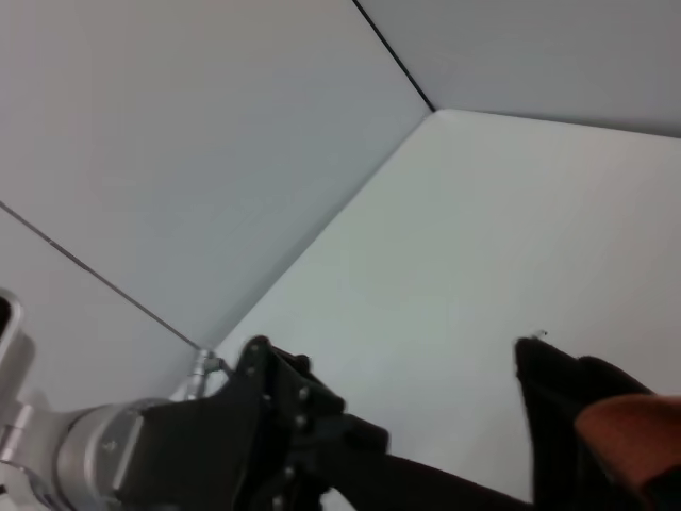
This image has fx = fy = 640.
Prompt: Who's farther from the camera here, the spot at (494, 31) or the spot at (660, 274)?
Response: spot at (494, 31)

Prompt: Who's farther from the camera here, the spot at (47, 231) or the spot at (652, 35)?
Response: spot at (47, 231)

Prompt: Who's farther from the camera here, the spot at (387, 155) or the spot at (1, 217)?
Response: spot at (387, 155)

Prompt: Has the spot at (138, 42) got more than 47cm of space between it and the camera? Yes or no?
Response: yes

